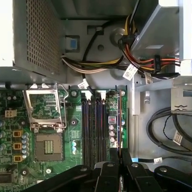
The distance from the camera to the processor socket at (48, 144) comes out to 25 centimeters.
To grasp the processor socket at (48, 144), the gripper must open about 4 centimeters.
